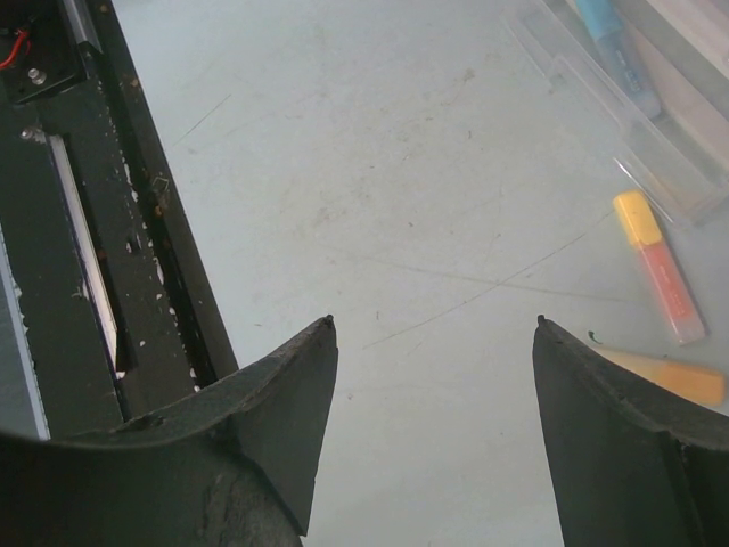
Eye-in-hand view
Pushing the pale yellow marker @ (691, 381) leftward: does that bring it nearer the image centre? Yes.
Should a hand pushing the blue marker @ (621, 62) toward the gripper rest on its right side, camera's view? Yes.
